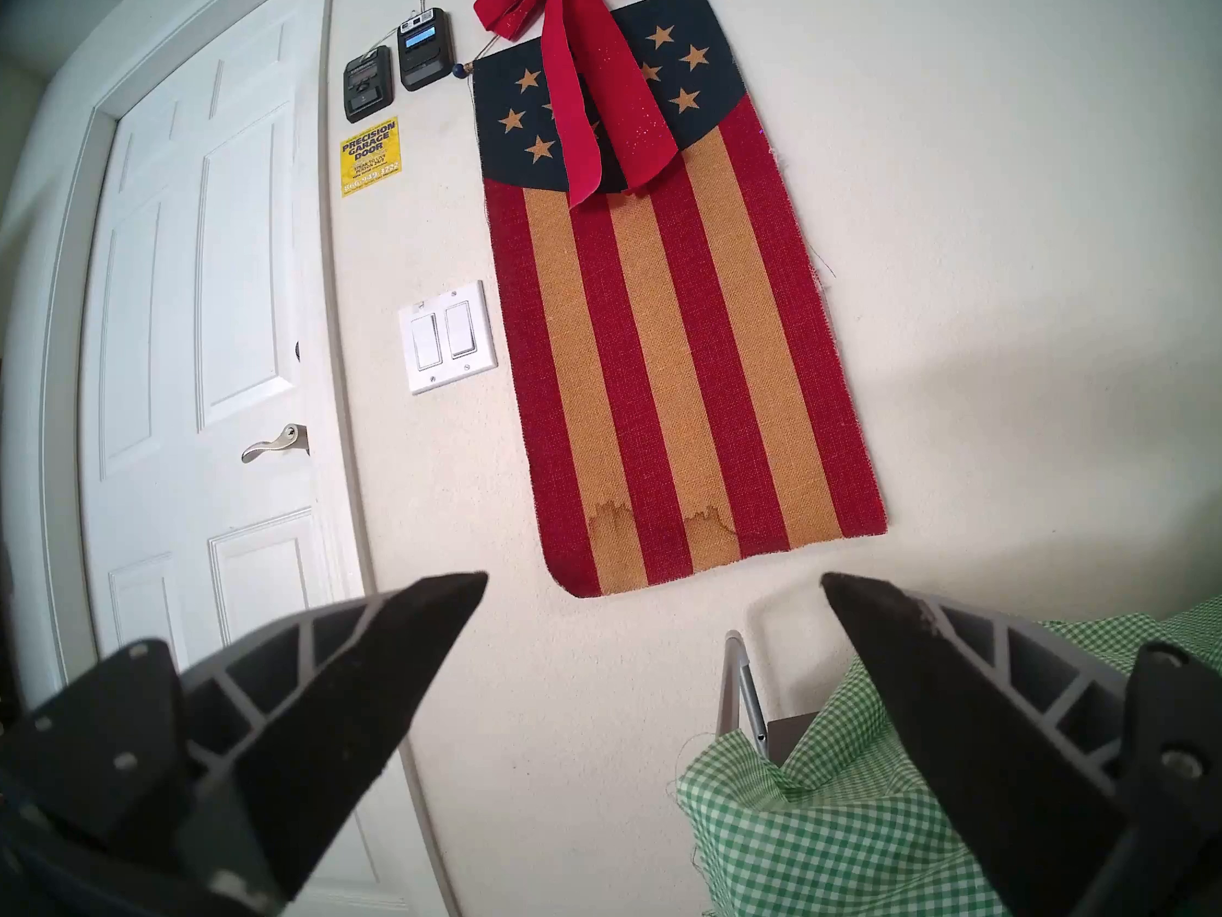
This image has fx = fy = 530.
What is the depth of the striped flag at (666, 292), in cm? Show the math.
True size ≈ 33.5 cm
Edge pixels: (507, 340), (805, 252)
Size in pixels = √((805 − 507)² + (340 − 252)²) = 311 px
Distance from the camera = focal length × true size / size in pixels = 530 × 33.5 / 311 = 57.1 cm
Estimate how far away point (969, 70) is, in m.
0.545
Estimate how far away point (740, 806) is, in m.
0.217
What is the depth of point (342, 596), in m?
0.602
